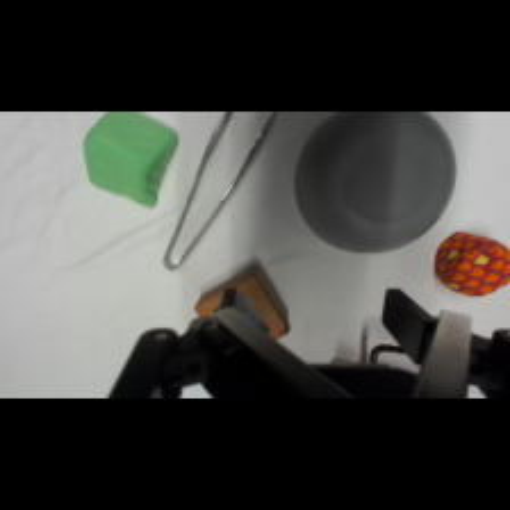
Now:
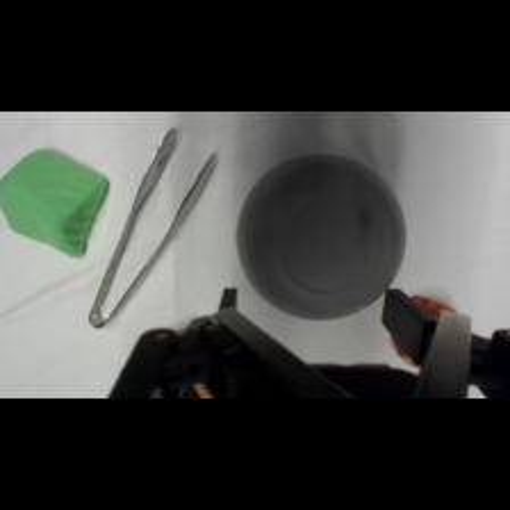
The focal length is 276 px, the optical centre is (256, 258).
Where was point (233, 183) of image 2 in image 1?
[292, 132]
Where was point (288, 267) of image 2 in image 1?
[351, 201]
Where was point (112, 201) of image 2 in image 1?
[181, 154]
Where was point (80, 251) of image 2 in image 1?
[153, 201]
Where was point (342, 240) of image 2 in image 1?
[401, 174]
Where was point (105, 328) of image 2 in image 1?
[177, 271]
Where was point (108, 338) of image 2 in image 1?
[178, 280]
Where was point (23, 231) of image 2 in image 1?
[103, 183]
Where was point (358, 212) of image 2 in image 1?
[416, 148]
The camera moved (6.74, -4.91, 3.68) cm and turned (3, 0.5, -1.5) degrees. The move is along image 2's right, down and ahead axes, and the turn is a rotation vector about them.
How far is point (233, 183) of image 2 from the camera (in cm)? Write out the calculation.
In image 1: (292, 132)
Lens distortion: small
Without the rotation = (292, 132) rotated by (-3, -0.5, 1.5) degrees = (292, 150)
Shift in x = 292 - 233 = 59 px
Pixels from centre = 292 - 256 = 36 px
Depth = (focal length * move right - pixels from centre * move ahead) / shift = (276 * 6.74 - 36 * 3.68) / 59 = (1860.24 - 132.48) / 59 = 1727.76 / 59 = 29.3 cm
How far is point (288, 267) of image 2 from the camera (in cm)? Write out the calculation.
In image 1: (351, 201)
Lens distortion: small
Without the rotation = (351, 201) rotated by (-3, -0.5, 1.5) degrees = (349, 218)
Shift in x = 349 - 288 = 61 px
Pixels from centre = 349 - 256 = 93 px
Depth = (focal length * move right - pixels from centre * move ahead) / shift = (276 * 6.74 - 93 * 3.68) / 61 = (1860.24 - 342.24) / 61 = 1518 / 61 = 24.9 cm
